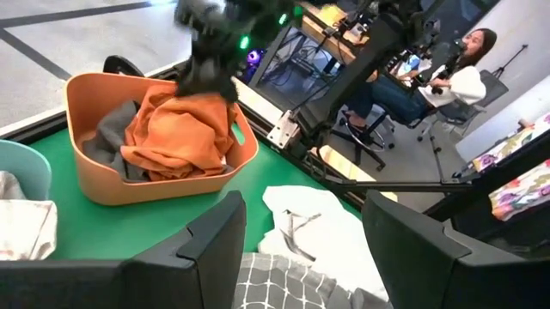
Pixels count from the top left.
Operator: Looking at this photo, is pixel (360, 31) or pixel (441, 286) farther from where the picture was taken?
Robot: Pixel (360, 31), by depth.
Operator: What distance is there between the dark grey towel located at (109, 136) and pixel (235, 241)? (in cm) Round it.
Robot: I get 41 cm.
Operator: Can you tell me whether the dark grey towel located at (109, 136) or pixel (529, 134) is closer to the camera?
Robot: The dark grey towel located at (109, 136) is closer.
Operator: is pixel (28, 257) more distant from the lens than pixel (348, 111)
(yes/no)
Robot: No
